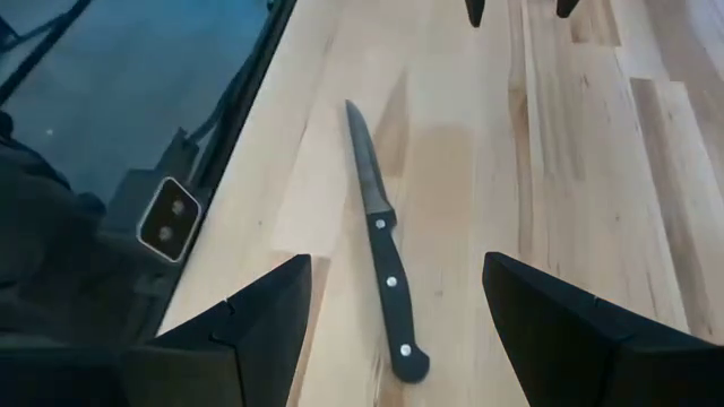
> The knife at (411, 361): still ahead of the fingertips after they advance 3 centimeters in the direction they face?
yep
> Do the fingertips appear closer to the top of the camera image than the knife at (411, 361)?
Yep
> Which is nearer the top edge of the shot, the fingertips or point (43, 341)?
The fingertips
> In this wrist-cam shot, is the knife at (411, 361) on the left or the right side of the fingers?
Right!
